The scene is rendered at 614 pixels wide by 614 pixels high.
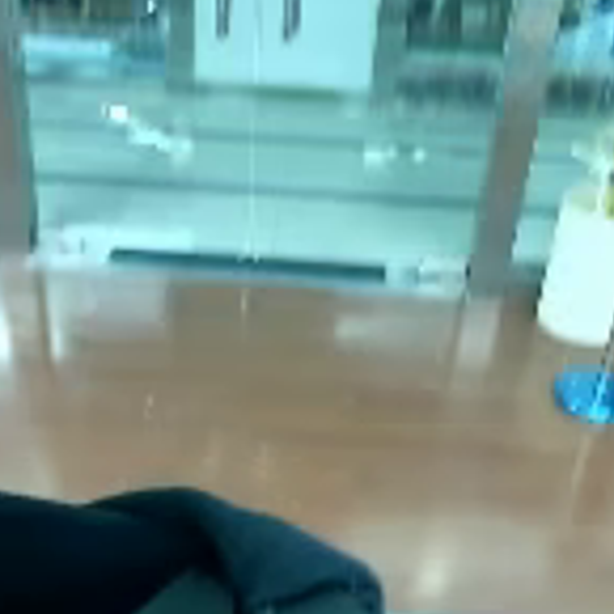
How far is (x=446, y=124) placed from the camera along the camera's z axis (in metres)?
1.537

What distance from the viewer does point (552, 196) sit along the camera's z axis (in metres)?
1.534

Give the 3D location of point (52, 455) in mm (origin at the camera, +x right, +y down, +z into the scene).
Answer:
(-299, 174, 1118)

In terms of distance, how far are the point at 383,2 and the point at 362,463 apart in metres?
0.702

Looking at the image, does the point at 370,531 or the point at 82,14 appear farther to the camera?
the point at 82,14

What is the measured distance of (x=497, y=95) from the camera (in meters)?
1.481

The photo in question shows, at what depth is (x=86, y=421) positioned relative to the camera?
1181 mm

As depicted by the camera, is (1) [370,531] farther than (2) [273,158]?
No

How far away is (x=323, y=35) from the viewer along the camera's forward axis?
1494 millimetres

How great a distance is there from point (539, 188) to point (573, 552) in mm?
654

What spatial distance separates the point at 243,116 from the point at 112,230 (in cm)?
29.7

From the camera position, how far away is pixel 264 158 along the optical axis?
158.3 centimetres

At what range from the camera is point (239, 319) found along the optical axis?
1.422 metres

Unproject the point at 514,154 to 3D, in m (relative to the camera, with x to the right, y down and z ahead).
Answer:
(0.312, -0.229, 1.515)

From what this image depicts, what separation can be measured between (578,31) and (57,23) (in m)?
0.770

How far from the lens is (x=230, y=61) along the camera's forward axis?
1.523 metres

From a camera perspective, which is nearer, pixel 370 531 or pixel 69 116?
pixel 370 531

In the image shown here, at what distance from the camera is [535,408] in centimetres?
129.2

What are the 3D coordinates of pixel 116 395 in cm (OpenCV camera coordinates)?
(-24.5, 11.4, 123.2)

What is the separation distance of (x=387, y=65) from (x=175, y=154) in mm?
363

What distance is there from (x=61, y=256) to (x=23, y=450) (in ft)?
1.657
